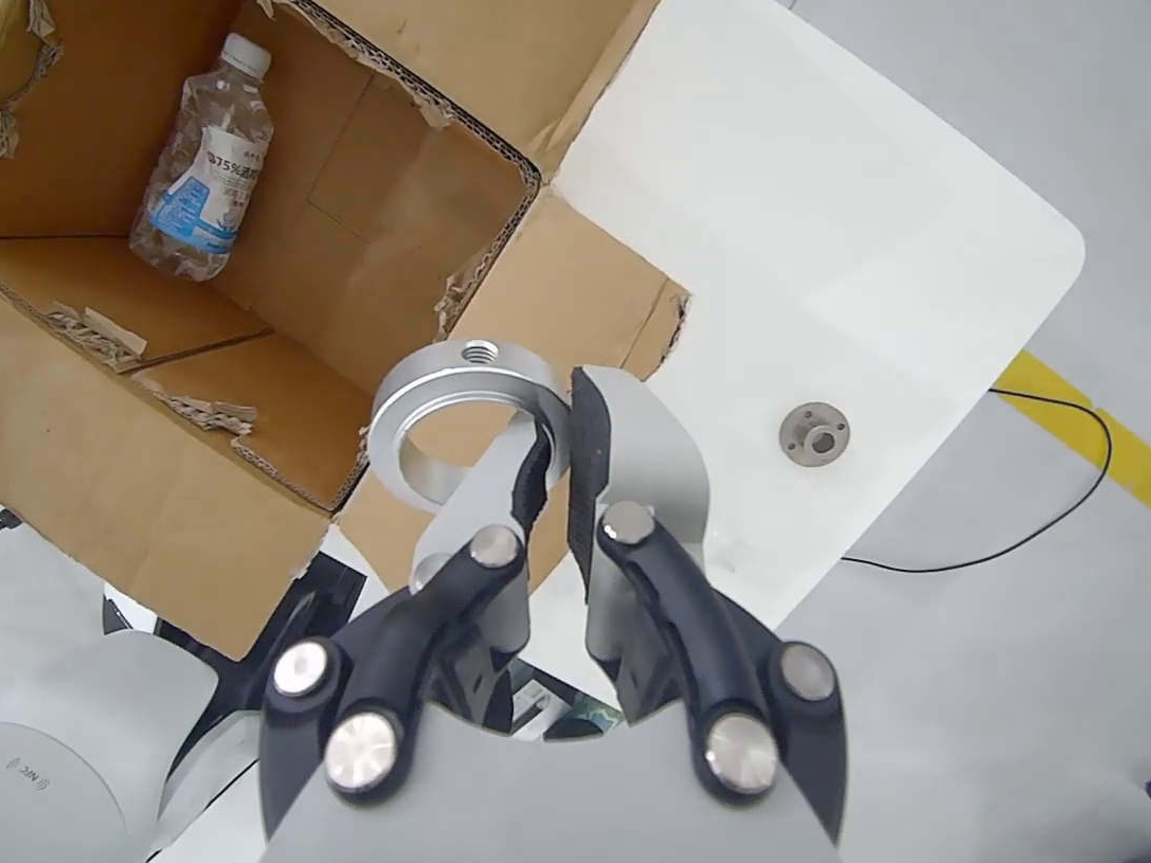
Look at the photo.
[request] Suppose the grey round flange at x=456, y=371 stays put and the small round metal flange at x=814, y=433 is blown away from it. Would the small round metal flange at x=814, y=433 drift to the right in the photo?
(1) yes (2) no
[reply] 1
[request] Suppose both were swapped for identical balls at the same spots. Which ball would appear tinier, the grey round flange at x=456, y=371 or the small round metal flange at x=814, y=433?
(1) the small round metal flange (2) the grey round flange
[reply] 1
[request] Of the two upright gridlines in a rule-of-thirds overlay, which one, left or right, is closer to the small round metal flange at x=814, y=433?
(1) right (2) left
[reply] 1
